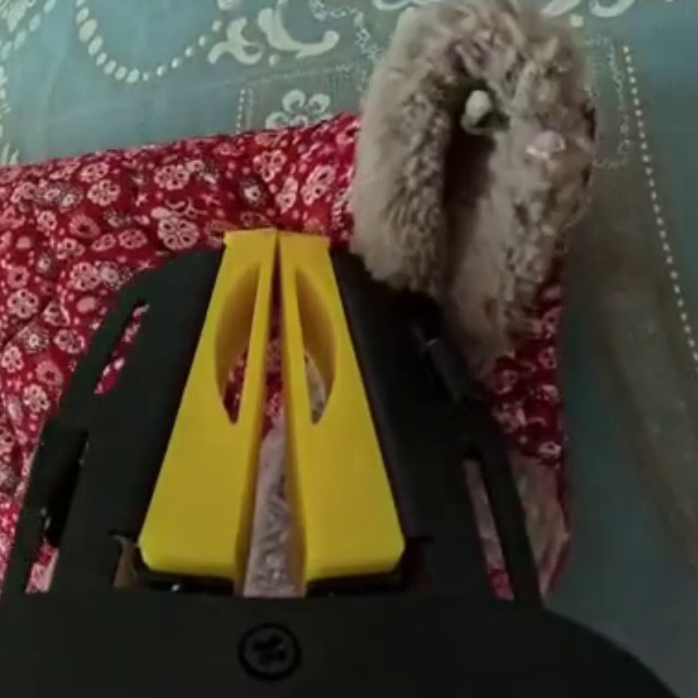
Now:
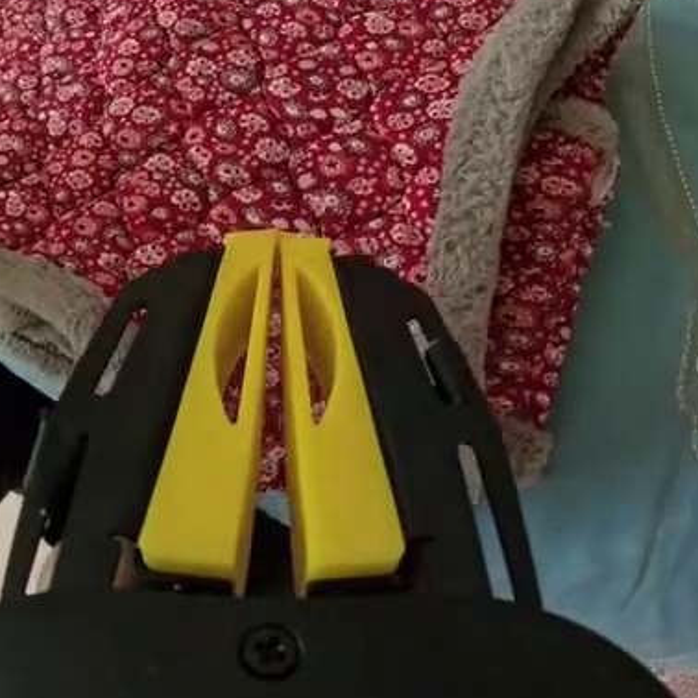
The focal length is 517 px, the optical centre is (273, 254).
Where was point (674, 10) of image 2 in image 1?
[679, 52]
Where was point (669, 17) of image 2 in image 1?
[672, 74]
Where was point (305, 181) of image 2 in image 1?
hidden
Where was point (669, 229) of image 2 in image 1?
[689, 547]
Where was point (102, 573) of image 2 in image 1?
on the gripper
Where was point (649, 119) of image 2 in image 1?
[655, 333]
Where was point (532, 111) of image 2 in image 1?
hidden
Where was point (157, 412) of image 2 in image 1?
on the gripper
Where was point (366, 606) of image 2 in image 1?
on the gripper
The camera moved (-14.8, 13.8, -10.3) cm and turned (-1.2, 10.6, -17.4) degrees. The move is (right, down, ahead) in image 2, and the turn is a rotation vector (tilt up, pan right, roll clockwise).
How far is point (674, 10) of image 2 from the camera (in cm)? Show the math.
Match in image 1: (679, 52)
Lens distortion: too large to triangulate
Depth by eye ≈ 27.9 cm
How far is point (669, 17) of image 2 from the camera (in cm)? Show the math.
Match in image 1: (672, 74)
Lens distortion: too large to triangulate
Depth by eye ≈ 27.9 cm
